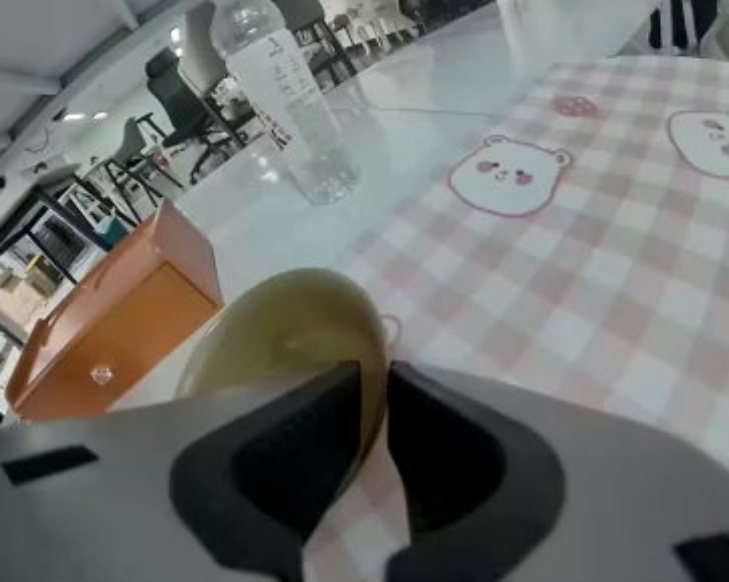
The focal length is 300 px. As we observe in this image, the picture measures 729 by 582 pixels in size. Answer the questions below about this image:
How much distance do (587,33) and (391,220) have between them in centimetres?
56.1

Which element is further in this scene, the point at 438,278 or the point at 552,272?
the point at 438,278

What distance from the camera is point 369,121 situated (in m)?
0.385

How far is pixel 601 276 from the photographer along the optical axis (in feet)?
0.410

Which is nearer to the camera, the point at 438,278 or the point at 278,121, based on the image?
the point at 438,278

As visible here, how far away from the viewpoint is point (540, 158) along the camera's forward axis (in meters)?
0.183

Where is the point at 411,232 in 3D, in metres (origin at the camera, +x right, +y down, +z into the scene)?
(0.033, -0.040, 0.206)

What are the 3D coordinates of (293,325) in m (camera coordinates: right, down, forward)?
(-0.037, 0.018, 0.160)

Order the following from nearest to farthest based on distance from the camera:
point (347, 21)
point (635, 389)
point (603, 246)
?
point (635, 389)
point (603, 246)
point (347, 21)

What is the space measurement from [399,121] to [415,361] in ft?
1.020

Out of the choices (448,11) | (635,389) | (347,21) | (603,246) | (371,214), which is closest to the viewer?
(635,389)

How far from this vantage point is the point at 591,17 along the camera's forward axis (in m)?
0.375

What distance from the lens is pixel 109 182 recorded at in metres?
2.054

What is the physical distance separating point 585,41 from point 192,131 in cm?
274.4

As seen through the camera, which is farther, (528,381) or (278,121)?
(278,121)

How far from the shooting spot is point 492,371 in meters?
0.133

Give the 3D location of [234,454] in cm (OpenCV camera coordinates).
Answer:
(-2.9, 3.8, 6.5)

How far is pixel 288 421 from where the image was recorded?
81 mm

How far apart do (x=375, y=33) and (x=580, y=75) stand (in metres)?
3.242

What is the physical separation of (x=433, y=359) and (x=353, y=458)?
0.206ft

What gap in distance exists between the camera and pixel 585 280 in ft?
0.423

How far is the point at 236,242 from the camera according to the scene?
32.8cm

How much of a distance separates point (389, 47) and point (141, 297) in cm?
331.4
